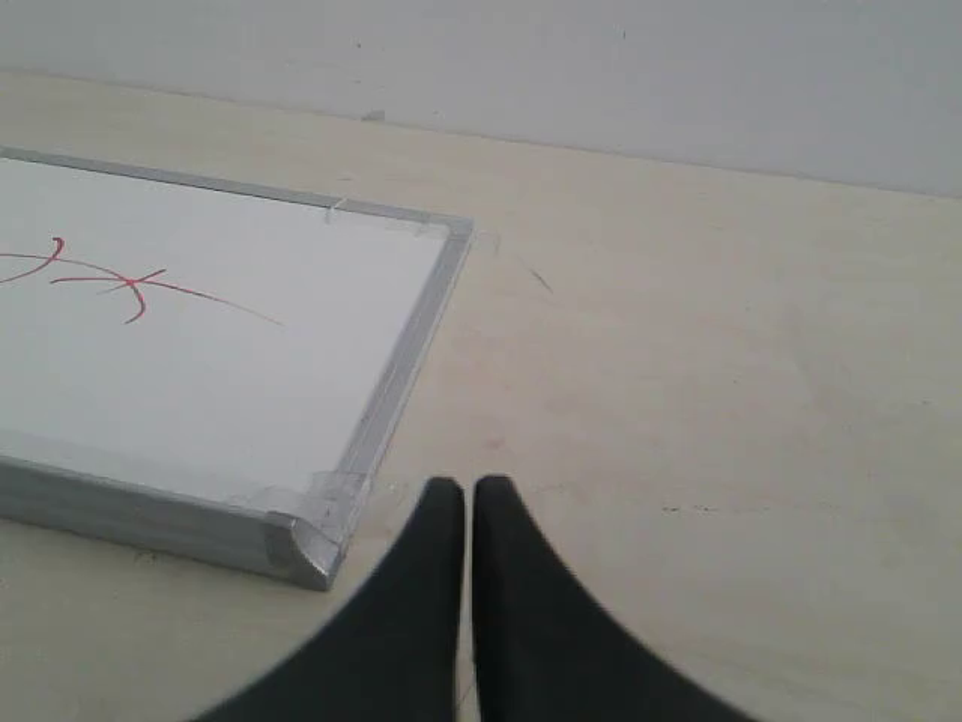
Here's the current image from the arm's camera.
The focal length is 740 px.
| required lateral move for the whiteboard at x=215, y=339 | Left. |
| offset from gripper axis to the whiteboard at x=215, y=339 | 5.6 in to the left; 3.0 in down. |
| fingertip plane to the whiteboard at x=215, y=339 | 11.2 in. |
